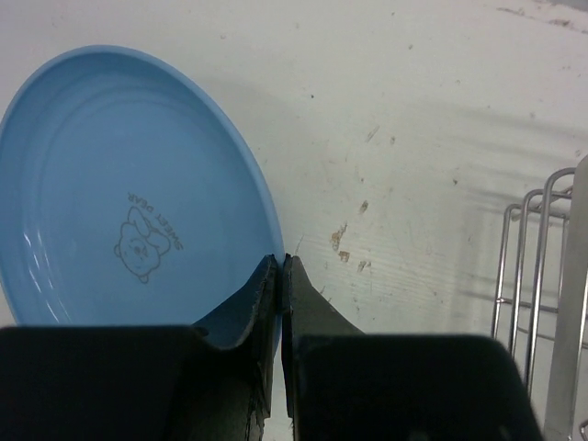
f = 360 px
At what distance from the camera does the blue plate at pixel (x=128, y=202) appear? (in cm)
20.3cm
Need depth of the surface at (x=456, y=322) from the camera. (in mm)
250mm
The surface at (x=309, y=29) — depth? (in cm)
27.1cm
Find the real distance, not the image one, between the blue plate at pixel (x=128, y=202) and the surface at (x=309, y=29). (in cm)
18.4cm
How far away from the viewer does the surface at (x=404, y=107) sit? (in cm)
26.7cm
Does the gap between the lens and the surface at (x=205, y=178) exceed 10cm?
yes
